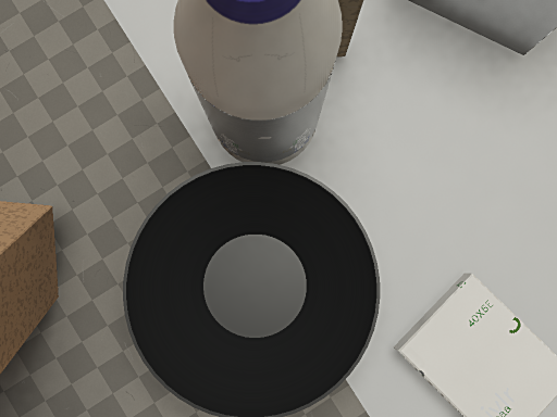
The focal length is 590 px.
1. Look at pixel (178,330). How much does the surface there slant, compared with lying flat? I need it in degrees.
53
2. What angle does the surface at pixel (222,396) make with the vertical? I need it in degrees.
32
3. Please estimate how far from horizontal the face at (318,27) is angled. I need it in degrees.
66
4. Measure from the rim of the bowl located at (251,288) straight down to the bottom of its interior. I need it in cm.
3.9
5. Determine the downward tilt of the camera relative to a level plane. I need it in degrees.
84
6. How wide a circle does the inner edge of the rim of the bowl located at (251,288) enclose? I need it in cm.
10.4
